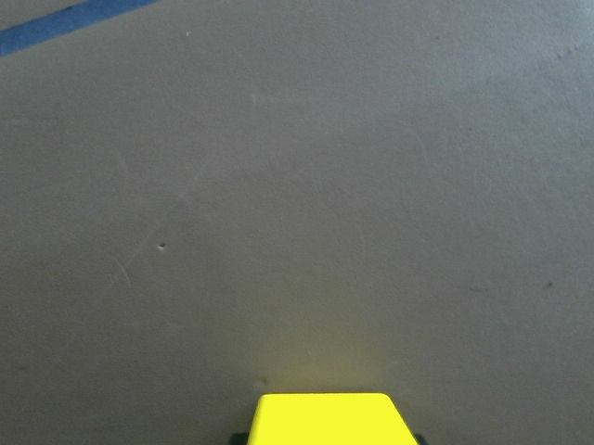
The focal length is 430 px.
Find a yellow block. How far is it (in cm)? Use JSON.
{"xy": [288, 419], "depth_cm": 13.8}
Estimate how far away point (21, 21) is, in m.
0.166
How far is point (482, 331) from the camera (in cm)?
17.0
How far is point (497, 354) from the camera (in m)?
0.170
